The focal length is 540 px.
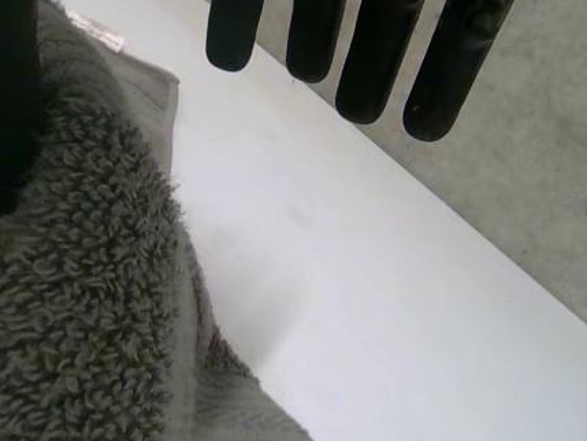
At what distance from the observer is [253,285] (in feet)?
1.384

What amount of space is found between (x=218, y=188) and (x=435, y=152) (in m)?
0.336

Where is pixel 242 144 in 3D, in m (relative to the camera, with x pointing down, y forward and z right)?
(-0.077, 0.542, -0.052)

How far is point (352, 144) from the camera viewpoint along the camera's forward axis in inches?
26.72

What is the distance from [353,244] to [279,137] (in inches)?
5.75

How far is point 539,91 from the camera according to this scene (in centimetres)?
64.1

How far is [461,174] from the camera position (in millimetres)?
697

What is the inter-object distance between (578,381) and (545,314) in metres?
0.088

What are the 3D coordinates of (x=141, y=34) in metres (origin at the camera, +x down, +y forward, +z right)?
(-0.205, 0.572, -0.168)

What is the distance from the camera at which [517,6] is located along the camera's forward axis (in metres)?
0.624

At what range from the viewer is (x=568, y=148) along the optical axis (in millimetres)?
647

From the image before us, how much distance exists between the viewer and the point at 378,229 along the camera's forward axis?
575mm

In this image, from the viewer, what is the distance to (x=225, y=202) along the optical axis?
0.472m

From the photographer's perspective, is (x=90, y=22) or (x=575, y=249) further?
(x=575, y=249)

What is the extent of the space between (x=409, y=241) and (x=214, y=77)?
28.0 centimetres

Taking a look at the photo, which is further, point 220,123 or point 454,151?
point 454,151

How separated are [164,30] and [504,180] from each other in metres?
0.445

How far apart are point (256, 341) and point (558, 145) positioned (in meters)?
0.460

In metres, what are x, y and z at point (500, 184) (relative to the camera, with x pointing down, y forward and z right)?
(-0.045, 0.684, 0.250)

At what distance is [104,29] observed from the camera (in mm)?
526

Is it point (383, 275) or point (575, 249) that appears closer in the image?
point (383, 275)
